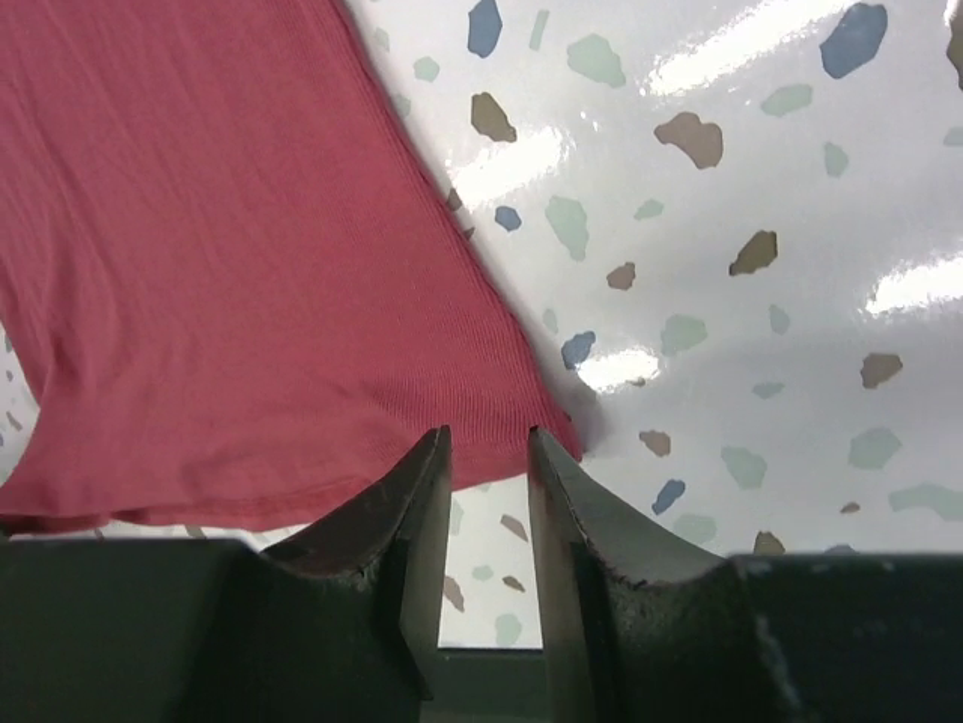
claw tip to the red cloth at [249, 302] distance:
0.17 metres.
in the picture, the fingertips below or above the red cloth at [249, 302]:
Below.
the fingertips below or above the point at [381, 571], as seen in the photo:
Above.
